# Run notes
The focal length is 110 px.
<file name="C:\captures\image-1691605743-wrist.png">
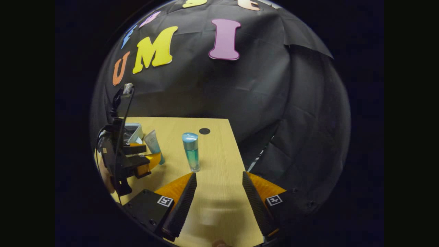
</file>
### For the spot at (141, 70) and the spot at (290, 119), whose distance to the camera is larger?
the spot at (290, 119)

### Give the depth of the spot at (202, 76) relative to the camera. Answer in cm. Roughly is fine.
57 cm

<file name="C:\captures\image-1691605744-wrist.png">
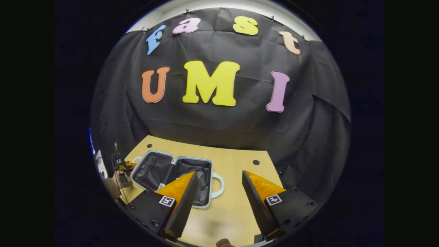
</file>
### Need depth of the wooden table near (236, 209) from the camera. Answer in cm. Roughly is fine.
44 cm

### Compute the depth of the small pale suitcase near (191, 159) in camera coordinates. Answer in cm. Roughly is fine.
69 cm

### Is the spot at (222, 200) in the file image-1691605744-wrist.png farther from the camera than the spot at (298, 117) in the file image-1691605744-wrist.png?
no

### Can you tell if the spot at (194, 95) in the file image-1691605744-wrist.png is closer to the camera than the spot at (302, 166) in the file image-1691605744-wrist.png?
yes

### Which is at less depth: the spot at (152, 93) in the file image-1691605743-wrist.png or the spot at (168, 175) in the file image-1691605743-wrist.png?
the spot at (168, 175) in the file image-1691605743-wrist.png

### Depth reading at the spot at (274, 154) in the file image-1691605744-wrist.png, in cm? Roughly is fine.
90 cm

